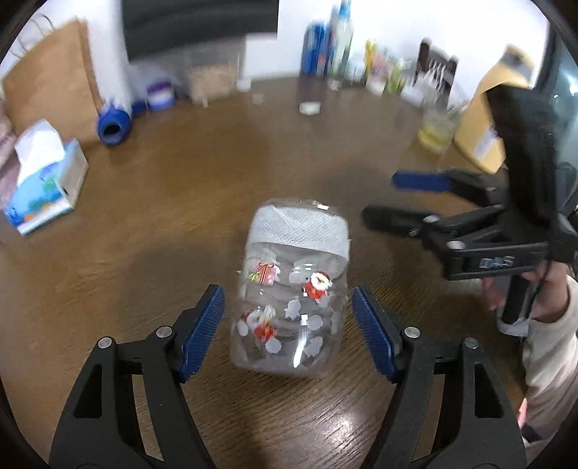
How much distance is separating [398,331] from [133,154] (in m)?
0.343

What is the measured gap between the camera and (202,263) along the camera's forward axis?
167mm

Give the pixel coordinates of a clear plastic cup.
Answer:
[292,288]

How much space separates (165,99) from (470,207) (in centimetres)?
55.6

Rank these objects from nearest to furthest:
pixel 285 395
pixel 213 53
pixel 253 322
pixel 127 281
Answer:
pixel 253 322, pixel 285 395, pixel 127 281, pixel 213 53

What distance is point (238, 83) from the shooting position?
1.317 ft

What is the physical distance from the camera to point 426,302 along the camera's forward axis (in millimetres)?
160

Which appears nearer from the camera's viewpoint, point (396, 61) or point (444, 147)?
point (444, 147)

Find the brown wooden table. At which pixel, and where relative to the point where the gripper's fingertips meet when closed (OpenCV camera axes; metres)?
[180, 188], offset (-0.109, -0.078, 0.082)

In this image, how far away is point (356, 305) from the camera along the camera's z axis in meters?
0.105

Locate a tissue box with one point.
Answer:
(43,180)

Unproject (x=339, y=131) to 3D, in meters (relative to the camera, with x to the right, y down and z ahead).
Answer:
(0.082, -0.150, 0.311)

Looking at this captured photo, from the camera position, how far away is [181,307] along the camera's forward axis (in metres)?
0.143

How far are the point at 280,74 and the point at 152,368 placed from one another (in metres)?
0.624

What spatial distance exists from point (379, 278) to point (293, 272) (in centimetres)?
10.2

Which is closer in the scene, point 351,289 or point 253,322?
point 253,322

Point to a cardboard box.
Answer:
[483, 118]

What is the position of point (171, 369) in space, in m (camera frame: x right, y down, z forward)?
(-0.037, 0.045, 0.054)

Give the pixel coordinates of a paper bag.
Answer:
(50, 83)

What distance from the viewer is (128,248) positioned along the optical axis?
165 millimetres

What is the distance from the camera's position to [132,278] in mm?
150

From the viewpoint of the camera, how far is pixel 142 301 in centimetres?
14.0
